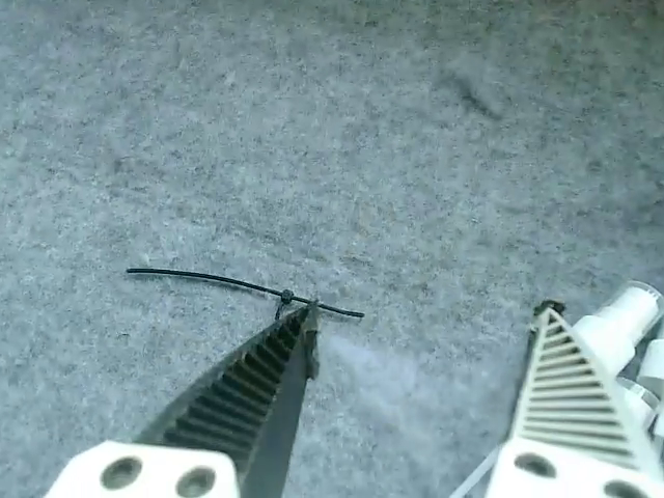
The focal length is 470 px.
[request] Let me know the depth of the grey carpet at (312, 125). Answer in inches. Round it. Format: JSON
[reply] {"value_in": 9}
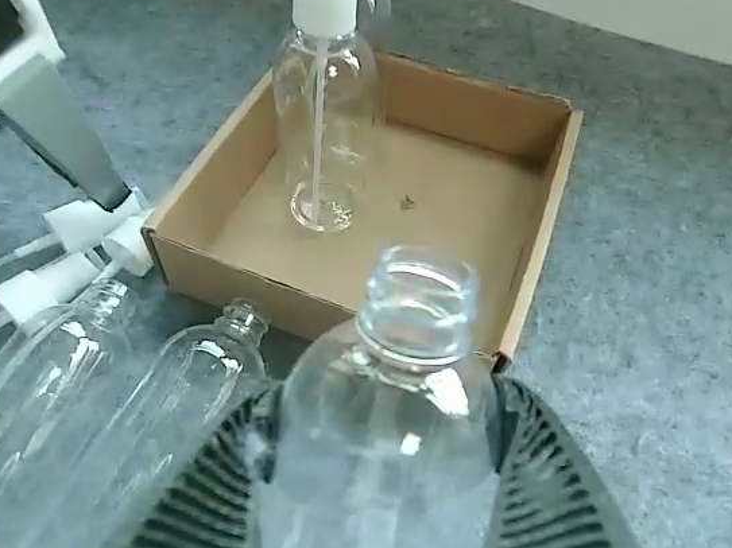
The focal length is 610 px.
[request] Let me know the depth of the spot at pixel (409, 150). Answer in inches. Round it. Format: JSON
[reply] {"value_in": 13}
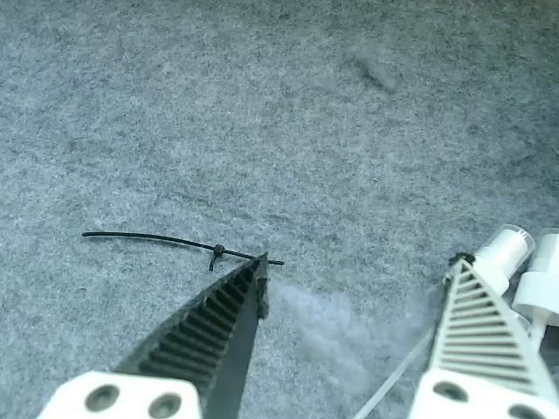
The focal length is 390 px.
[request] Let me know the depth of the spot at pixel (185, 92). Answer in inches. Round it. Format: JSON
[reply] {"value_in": 10}
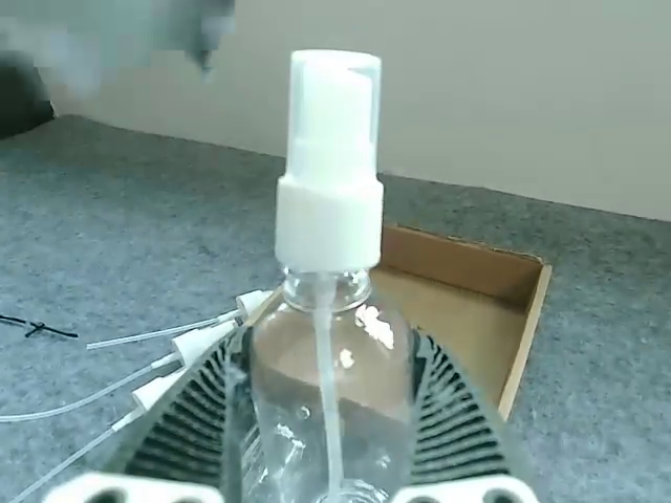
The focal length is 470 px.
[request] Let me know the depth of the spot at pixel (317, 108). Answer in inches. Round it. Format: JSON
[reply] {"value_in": 3}
